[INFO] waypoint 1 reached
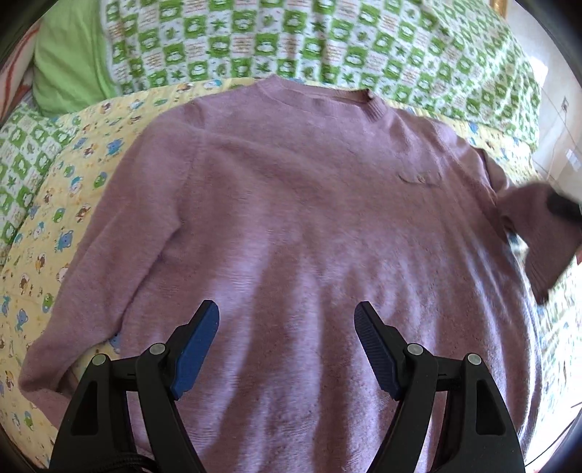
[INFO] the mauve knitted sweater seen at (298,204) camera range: 20.3 centimetres
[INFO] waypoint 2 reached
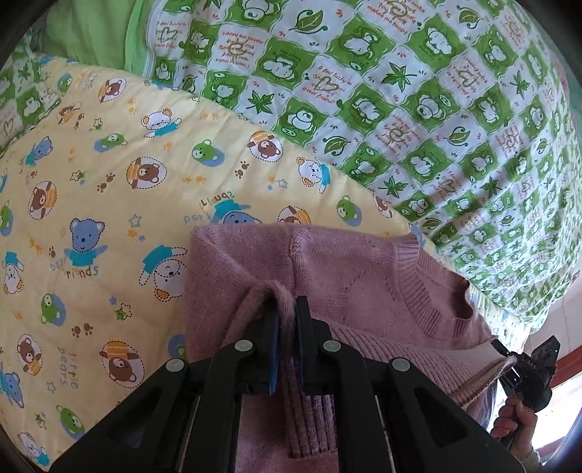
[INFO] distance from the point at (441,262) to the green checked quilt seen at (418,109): 19.9 centimetres
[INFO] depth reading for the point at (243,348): 7.4 centimetres
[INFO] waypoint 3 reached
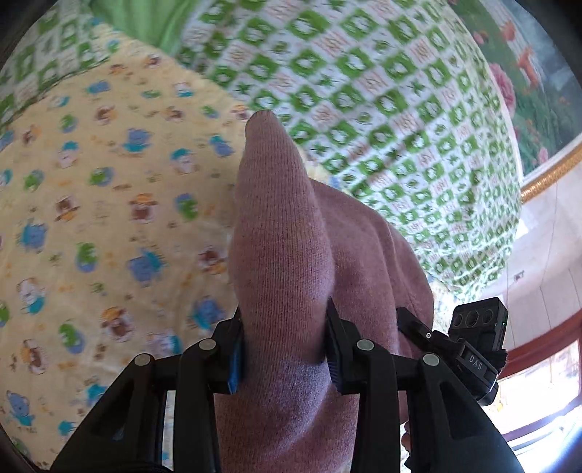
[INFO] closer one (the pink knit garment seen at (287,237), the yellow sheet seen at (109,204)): The pink knit garment
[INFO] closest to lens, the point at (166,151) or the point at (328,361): The point at (328,361)
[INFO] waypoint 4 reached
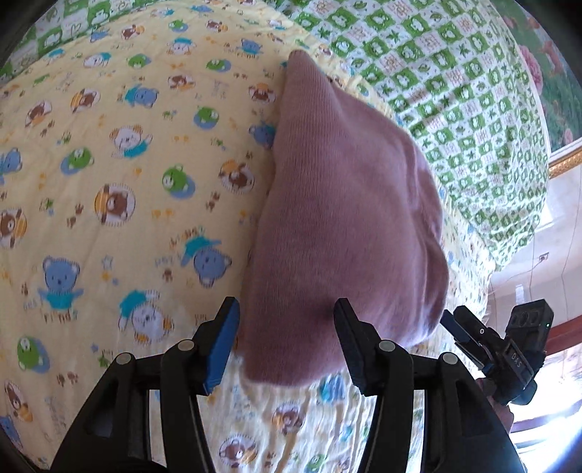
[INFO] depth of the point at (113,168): 11.7 centimetres
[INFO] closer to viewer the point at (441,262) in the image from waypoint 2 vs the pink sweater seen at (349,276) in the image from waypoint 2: The pink sweater seen at (349,276) in the image from waypoint 2
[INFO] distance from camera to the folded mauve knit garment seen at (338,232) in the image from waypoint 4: 13.4 centimetres
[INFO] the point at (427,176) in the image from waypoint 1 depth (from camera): 24.7 centimetres
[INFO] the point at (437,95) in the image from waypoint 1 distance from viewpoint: 33.4 centimetres
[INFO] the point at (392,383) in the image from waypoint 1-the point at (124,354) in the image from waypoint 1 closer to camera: The point at (392,383) in the image from waypoint 1
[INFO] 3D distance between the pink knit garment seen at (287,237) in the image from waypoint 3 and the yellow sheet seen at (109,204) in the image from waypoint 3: 17.8 centimetres
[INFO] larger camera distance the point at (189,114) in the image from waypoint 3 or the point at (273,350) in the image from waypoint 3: The point at (189,114) in the image from waypoint 3
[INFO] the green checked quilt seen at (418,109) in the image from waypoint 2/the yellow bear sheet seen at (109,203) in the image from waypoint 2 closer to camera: The yellow bear sheet
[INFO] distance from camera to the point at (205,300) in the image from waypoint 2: 10.7 centimetres
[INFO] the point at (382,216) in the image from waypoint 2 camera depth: 21.3 centimetres
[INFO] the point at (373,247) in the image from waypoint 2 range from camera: 16.8 centimetres
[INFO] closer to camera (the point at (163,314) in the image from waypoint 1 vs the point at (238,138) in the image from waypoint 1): The point at (163,314) in the image from waypoint 1
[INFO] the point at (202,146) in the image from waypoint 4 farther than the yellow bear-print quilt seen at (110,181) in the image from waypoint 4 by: 4.8 centimetres
